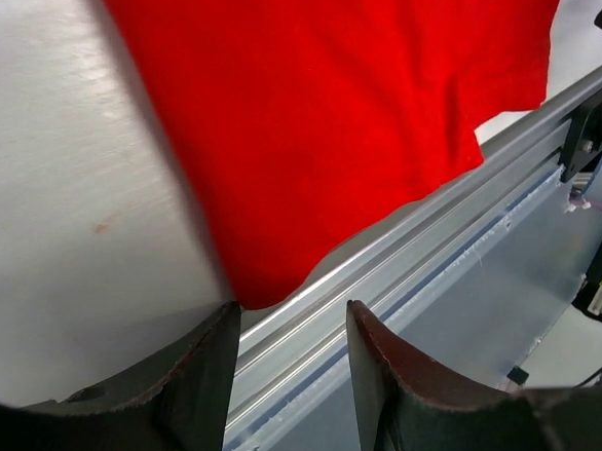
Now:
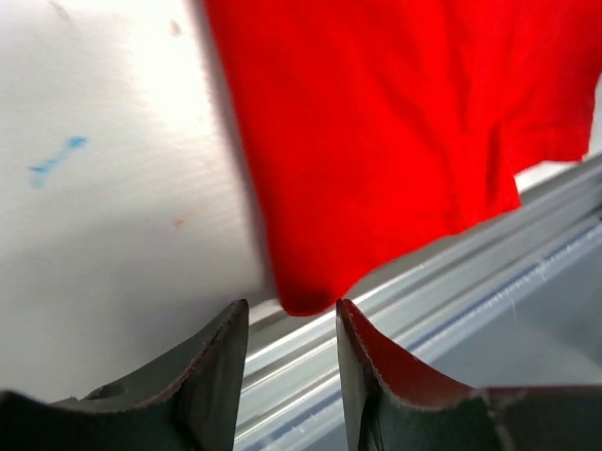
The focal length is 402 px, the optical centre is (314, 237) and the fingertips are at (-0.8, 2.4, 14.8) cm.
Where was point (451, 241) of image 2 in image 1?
[415, 207]
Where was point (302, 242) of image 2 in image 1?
[251, 231]
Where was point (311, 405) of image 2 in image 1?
[287, 392]
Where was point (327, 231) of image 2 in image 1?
[278, 216]
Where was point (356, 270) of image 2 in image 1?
[316, 252]
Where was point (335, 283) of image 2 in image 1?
[294, 269]
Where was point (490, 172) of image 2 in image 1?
[449, 130]
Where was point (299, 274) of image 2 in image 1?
[252, 266]
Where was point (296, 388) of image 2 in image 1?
[269, 378]
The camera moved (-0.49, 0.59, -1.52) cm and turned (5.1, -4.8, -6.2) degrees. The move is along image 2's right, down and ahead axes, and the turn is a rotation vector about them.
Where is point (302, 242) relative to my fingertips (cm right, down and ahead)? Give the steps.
Same point in image 1: (251, 231)
Lens distortion: small
Without the rotation = (251, 231) rotated by (-5.1, 4.8, 6.2) degrees = (284, 262)
Disparity in y = 262 - 242 = 20 px
Pixels from centre = 262 - 237 = 25 px
Depth = (focal length × move down - pixels from centre × move ahead) / disparity = (402 × 0.59 - 25 × (-1.52)) / 20 = (237.18 - (-38)) / 20 = 275.18 / 20 = 13.8 cm
Right of the camera = (x - centre x) × depth / focal length = (302 - 314) × 13.8 / 402 = -0.4 cm
Down from the camera = (y - centre y) × depth / focal length = (242 - 237) × 13.8 / 402 = 0.2 cm
From the fingertips = (right, down, depth) - fingertips = (-0.4, 0.2, 13.8) - (-0.8, 2.4, 14.8) = (0.4, -2.2, -1.0) cm
Is that point where the fingertips would close? no
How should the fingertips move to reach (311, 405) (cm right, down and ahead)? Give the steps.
Same point in image 1: (287, 392)
Lens distortion: small
Without the rotation = (287, 392) rotated by (-5.1, 4.8, 6.2) degrees = (301, 432)
Disparity in y = 432 - 405 = 27 px
Pixels from centre = 432 - 237 = 195 px
Depth = (focal length × move down - pixels from centre × move ahead) / disparity = (402 × 0.59 - 195 × (-1.52)) / 27 = (237.18 - (-296.4)) / 27 = 533.58 / 27 = 19.8 cm
Right of the camera = (x - centre x) × depth / focal length = (311 - 314) × 19.8 / 402 = -0.1 cm
Down from the camera = (y - centre y) × depth / focal length = (405 - 237) × 19.8 / 402 = 8.3 cm
From the fingertips = (right, down, depth) - fingertips = (-0.1, 8.3, 19.8) - (-0.8, 2.4, 14.8) = (0.7, 5.9, 5.0) cm
Is that point where the fingertips would close? no
